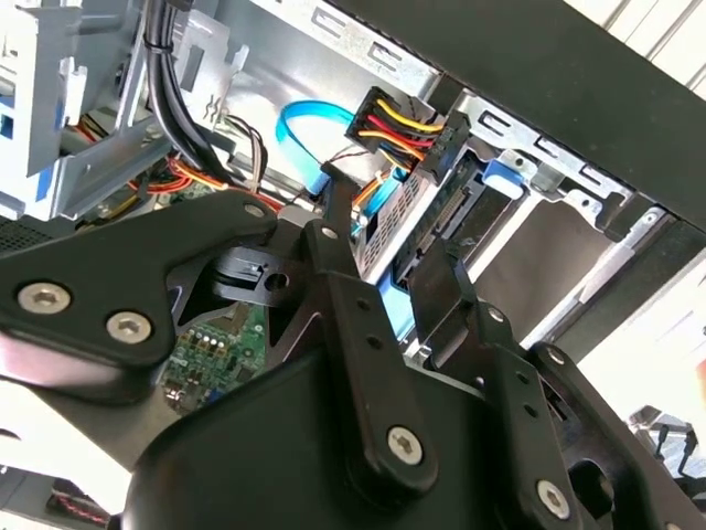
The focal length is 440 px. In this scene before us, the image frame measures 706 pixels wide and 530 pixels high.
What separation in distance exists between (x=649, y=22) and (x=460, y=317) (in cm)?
29.5

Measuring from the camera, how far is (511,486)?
6.9cm

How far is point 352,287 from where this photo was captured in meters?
0.093

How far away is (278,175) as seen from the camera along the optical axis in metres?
0.354

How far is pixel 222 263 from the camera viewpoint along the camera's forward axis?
102 millimetres

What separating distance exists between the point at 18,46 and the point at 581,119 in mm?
188

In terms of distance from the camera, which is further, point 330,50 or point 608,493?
point 330,50

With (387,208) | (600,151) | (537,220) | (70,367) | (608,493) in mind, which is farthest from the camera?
(537,220)

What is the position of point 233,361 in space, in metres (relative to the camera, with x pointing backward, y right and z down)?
(-0.433, -0.117, 0.098)

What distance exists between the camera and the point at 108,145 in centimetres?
22.3

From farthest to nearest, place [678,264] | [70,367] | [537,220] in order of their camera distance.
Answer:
[537,220], [678,264], [70,367]

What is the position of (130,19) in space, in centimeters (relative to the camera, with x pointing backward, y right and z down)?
(-28.1, -14.4, -15.8)

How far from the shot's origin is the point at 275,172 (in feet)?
1.159

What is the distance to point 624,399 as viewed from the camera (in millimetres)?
459

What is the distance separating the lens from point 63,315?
63mm

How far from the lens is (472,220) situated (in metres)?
0.199

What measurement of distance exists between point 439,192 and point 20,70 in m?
0.165

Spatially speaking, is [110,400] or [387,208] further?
[387,208]

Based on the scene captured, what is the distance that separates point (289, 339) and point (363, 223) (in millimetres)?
189

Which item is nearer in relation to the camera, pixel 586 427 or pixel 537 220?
pixel 586 427

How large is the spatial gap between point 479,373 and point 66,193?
204 mm

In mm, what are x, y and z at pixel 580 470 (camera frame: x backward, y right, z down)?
(-101, 54, 49)

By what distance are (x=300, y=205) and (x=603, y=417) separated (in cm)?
29.5
